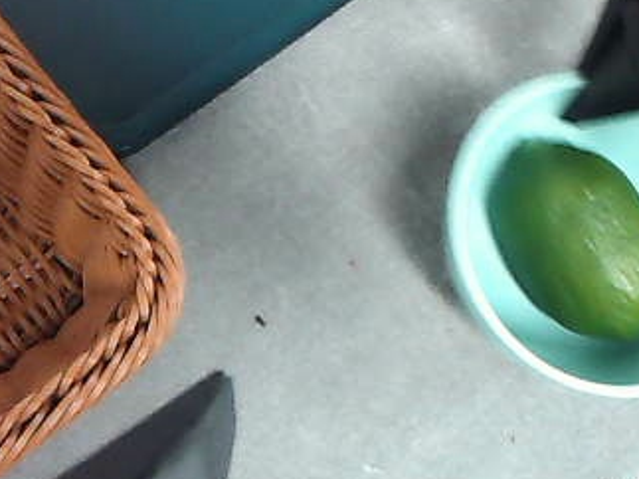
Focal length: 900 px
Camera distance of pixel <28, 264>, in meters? 0.359 m
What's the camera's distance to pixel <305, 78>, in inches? 15.5 in
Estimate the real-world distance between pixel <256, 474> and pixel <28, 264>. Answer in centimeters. 11.7 cm
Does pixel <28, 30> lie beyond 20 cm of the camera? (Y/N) Y
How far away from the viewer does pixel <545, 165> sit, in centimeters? 36.1 cm
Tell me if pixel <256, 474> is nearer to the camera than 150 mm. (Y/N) N
